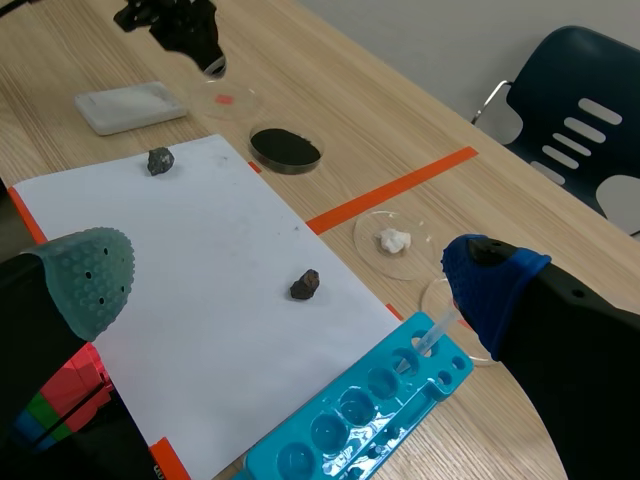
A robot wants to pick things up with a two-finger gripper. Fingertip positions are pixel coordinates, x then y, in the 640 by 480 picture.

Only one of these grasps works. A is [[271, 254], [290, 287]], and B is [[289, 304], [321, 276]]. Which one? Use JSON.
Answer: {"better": "B", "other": "finger_hits_object"}

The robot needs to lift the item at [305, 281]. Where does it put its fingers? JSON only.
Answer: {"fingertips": [[293, 274], [316, 307]]}

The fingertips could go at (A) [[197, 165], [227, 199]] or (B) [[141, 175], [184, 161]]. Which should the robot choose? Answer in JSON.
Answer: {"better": "B", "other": "misses"}

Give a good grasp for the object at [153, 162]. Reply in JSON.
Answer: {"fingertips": [[142, 170], [177, 158]]}

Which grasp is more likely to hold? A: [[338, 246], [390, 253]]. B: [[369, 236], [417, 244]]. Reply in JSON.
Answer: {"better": "B", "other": "finger_hits_object"}

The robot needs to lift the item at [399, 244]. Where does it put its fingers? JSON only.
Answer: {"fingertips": [[370, 231], [415, 257]]}

